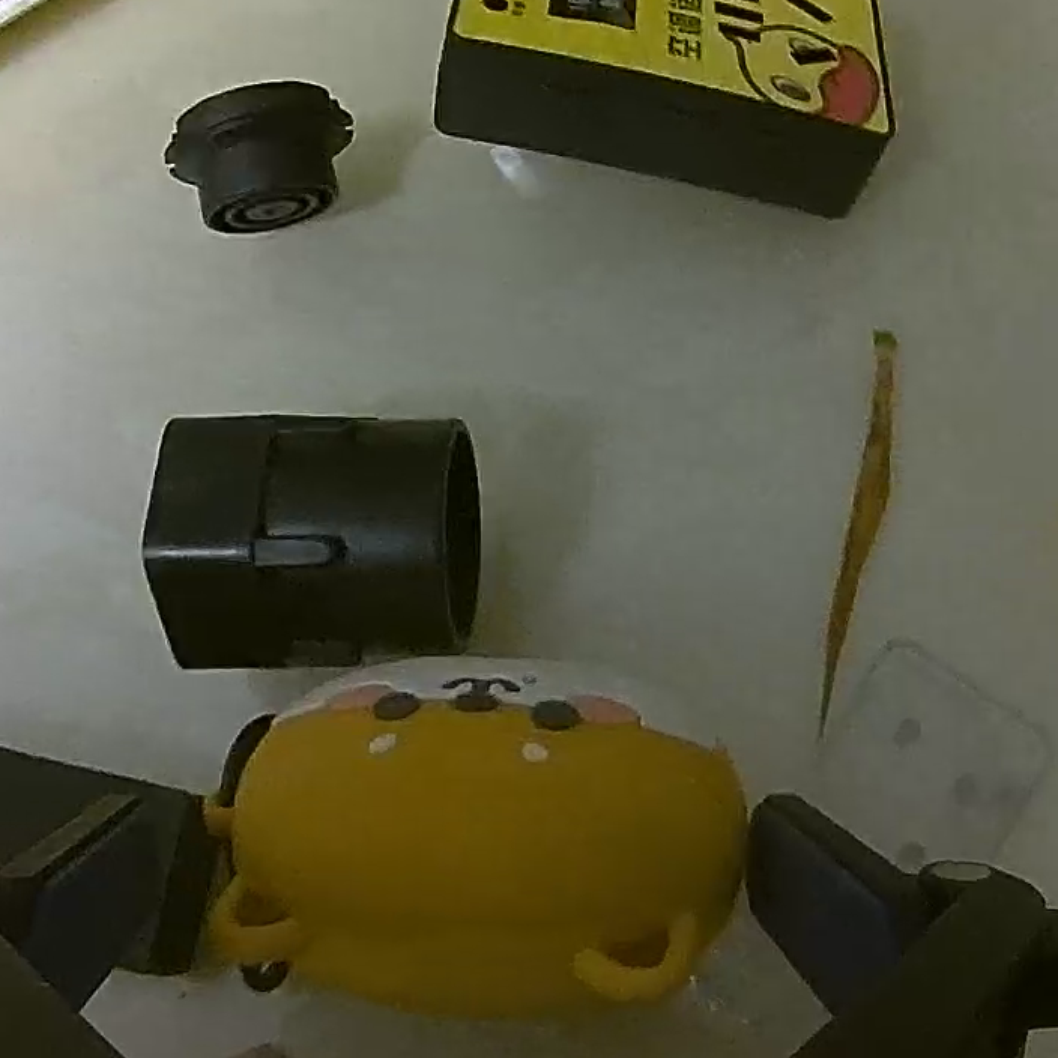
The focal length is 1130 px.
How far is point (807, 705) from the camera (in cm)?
17.7
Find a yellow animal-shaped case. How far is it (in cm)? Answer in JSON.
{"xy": [490, 852], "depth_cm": 12.9}
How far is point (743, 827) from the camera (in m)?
0.137
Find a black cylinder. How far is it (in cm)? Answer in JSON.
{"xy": [317, 544], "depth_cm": 16.5}
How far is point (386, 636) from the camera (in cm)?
17.2
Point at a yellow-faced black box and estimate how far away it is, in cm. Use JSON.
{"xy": [663, 78], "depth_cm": 18.9}
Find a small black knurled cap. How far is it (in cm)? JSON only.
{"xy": [265, 161], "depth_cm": 21.9}
